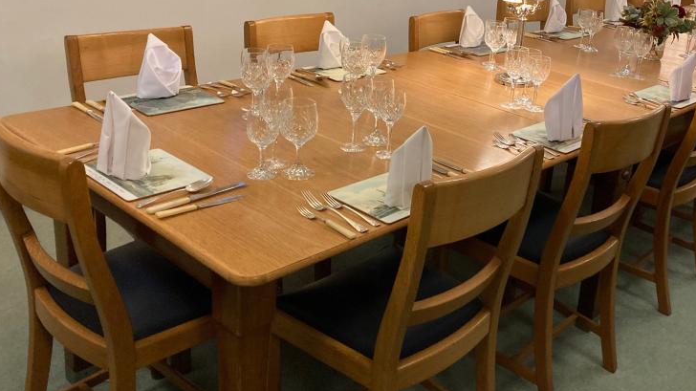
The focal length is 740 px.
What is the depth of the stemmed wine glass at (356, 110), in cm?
214.1
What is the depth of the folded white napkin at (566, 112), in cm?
225.6
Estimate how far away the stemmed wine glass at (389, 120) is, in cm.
210.4
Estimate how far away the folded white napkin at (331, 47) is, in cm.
279.7
